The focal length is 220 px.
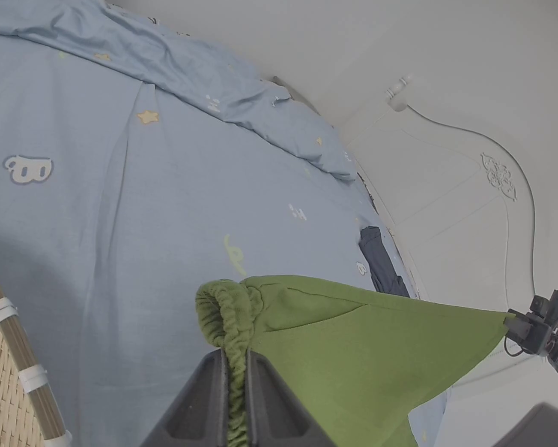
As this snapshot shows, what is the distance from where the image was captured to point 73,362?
88mm

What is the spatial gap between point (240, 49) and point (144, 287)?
151.6cm

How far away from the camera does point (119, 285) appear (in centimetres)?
14.2

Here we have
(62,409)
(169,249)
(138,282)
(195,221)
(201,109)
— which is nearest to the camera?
(62,409)

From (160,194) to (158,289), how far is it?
4.25 inches

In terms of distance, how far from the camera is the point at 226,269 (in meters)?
0.23

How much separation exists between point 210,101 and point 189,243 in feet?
1.10

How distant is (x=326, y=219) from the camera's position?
518 mm

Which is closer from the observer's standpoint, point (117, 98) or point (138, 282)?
point (138, 282)

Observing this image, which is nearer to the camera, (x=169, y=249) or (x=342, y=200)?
(x=169, y=249)

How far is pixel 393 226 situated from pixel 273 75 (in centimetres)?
121.5

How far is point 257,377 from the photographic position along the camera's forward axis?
67mm

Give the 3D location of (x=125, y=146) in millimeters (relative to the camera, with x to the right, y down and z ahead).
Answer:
(-178, -95, 217)

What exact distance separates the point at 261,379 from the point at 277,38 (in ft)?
5.39

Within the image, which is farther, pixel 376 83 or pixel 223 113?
pixel 376 83

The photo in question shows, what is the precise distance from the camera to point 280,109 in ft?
1.93

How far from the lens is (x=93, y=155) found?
0.18m

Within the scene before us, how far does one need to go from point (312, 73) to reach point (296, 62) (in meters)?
0.16

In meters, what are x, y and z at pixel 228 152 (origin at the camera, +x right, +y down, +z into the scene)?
(-0.085, -0.125, 0.374)

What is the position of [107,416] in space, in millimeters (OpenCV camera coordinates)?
(-105, 127, 85)

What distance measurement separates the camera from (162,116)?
0.980 feet

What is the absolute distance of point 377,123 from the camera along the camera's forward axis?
3.821 ft

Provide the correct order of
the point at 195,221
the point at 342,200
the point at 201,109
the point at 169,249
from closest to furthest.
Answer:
the point at 169,249 < the point at 195,221 < the point at 201,109 < the point at 342,200
